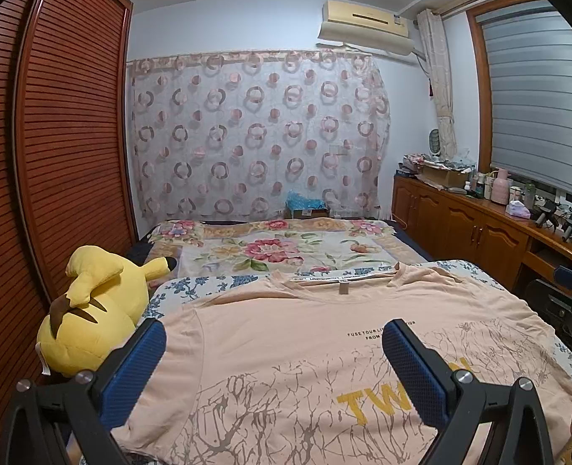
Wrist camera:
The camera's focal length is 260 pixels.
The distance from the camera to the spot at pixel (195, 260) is 1096 mm.
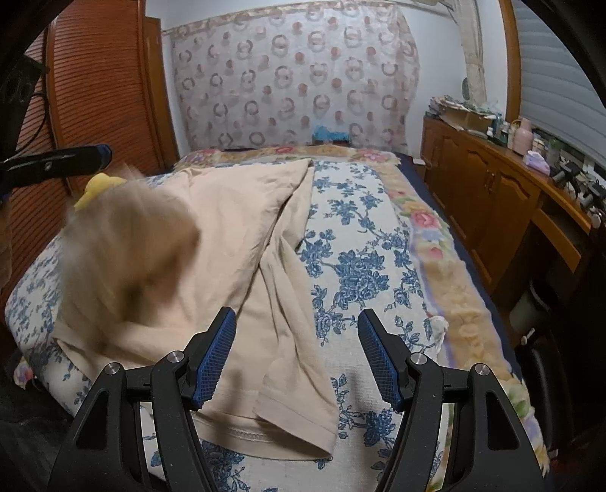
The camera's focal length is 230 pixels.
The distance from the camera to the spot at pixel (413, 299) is 171 mm.
